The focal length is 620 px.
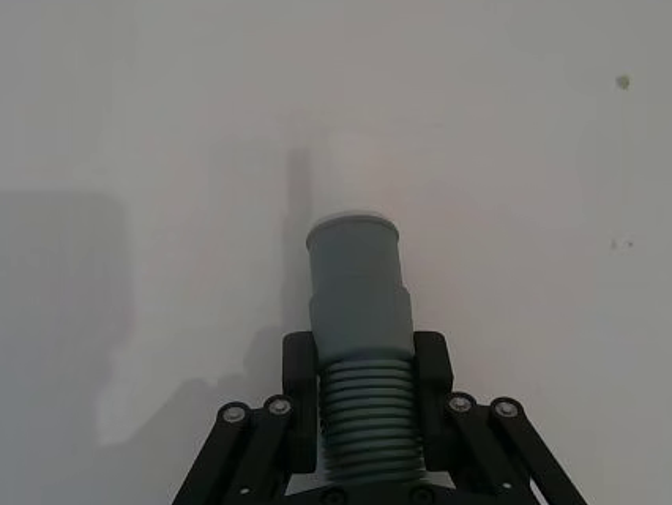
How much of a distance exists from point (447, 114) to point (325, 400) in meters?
0.12

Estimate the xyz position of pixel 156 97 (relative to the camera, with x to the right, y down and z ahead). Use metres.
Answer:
(-0.063, -0.055, 0.222)

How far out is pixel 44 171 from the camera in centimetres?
20.5

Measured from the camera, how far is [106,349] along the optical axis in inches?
7.19

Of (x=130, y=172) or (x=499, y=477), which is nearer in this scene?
(x=499, y=477)

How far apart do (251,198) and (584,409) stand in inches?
4.96

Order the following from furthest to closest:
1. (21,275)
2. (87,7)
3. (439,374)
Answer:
(87,7) > (21,275) > (439,374)

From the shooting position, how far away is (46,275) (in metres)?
0.19

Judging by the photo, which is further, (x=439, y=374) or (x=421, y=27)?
(x=421, y=27)

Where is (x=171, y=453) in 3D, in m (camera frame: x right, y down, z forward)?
(-0.046, 0.057, 0.173)

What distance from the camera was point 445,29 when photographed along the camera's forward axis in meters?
0.25

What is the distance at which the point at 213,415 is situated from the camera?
0.18 m

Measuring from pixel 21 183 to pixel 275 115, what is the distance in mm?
87

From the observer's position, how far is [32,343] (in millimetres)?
181

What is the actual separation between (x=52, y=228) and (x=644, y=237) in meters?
0.20

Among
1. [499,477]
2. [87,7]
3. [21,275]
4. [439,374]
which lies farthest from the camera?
[87,7]

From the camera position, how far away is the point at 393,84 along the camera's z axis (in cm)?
23.5

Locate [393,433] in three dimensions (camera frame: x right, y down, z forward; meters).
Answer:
(0.014, 0.045, 0.152)

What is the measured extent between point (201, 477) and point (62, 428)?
62 millimetres

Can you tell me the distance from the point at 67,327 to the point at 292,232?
75mm

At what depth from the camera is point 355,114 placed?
227mm

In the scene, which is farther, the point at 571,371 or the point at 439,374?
the point at 571,371

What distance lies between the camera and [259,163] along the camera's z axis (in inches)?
8.45
